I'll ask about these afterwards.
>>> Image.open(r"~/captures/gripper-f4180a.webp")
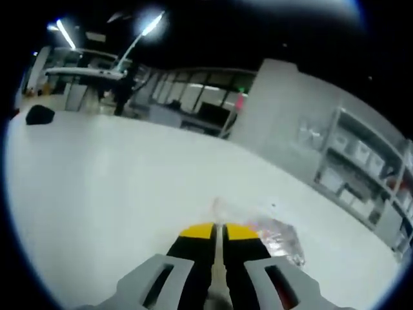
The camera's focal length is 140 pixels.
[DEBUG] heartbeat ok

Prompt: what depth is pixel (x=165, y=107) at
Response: 2.16 m

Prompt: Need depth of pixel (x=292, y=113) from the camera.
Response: 2.47 m

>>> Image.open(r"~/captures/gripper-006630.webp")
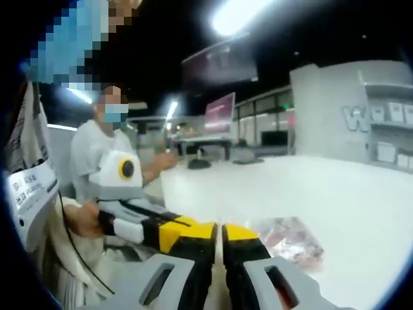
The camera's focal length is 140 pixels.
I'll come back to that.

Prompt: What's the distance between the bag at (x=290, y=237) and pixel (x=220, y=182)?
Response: 0.26 m

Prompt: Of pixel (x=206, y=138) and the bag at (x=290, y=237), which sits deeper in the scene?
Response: pixel (x=206, y=138)

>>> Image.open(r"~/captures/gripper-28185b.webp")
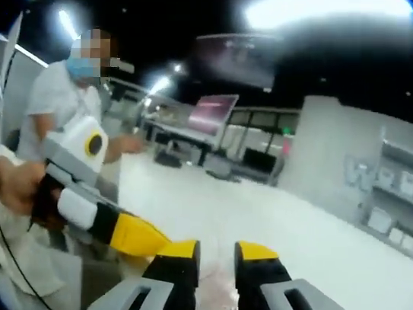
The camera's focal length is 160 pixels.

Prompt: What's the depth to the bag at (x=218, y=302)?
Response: 0.09 m

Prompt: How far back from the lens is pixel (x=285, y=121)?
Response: 3.99 m

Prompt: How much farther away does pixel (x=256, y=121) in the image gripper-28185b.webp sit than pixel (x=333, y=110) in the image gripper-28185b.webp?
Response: 2.07 m

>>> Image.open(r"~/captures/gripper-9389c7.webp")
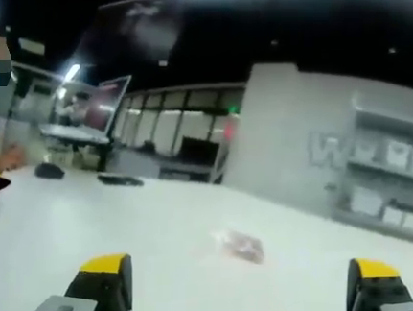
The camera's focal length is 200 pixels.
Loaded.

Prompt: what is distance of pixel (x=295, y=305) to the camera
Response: 0.20 m

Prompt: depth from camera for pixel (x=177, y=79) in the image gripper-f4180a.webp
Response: 4.53 m

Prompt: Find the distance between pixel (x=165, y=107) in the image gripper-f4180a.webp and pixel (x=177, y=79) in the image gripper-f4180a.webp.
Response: 3.30 m

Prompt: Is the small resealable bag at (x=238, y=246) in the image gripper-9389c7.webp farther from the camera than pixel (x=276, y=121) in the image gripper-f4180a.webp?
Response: no

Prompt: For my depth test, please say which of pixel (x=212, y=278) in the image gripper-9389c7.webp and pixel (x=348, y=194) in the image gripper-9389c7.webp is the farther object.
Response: pixel (x=348, y=194) in the image gripper-9389c7.webp

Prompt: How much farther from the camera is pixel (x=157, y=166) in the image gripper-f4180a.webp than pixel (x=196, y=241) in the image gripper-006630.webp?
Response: 0.12 m

